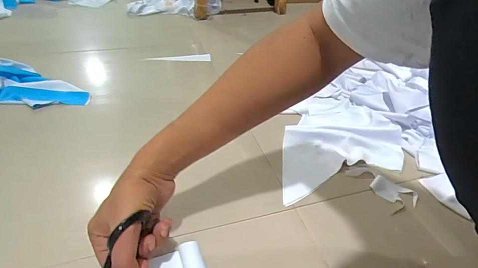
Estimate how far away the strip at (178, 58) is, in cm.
84.1
